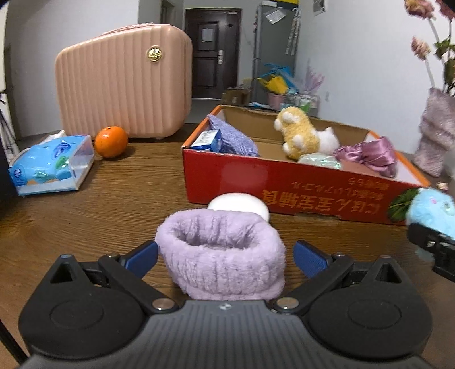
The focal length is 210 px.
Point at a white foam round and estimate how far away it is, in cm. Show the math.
Pixel: (239, 203)
Edges: (214, 198), (268, 211)
Size in pixels = √((268 − 214)² + (211 − 198)²) = 56 px
Actual size ≈ 5.5 cm
Depth = focal length × actual size ÷ size in pixels = 210 × 5.5 ÷ 56 = 20.6 cm
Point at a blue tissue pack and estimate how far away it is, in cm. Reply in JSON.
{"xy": [51, 165], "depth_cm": 22.8}
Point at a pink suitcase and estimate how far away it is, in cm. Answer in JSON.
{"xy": [122, 82], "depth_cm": 32.7}
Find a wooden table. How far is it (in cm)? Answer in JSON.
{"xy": [114, 204], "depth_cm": 24.2}
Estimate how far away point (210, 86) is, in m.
4.22
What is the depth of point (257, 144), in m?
0.41
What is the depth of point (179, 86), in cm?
35.7
